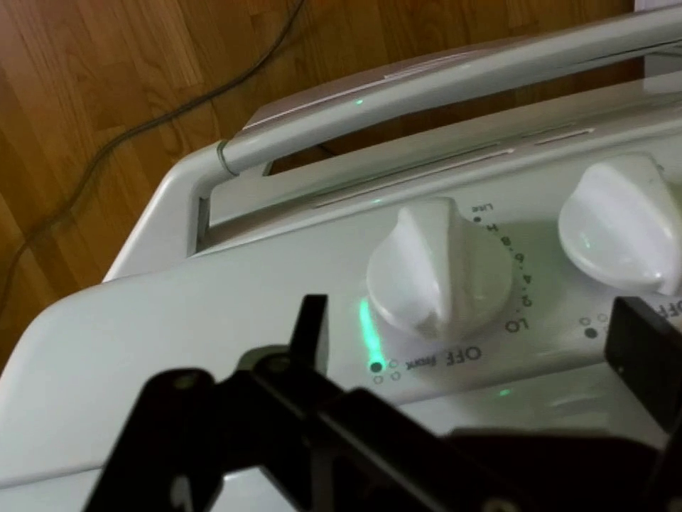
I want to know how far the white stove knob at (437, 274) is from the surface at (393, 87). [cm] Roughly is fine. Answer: 13 cm
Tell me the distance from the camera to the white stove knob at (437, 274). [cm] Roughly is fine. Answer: 16 cm
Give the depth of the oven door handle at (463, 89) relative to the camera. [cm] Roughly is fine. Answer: 25 cm
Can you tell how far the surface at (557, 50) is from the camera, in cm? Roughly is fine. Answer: 24 cm
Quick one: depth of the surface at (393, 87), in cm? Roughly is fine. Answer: 25 cm
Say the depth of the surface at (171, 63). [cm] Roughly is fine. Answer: 99 cm
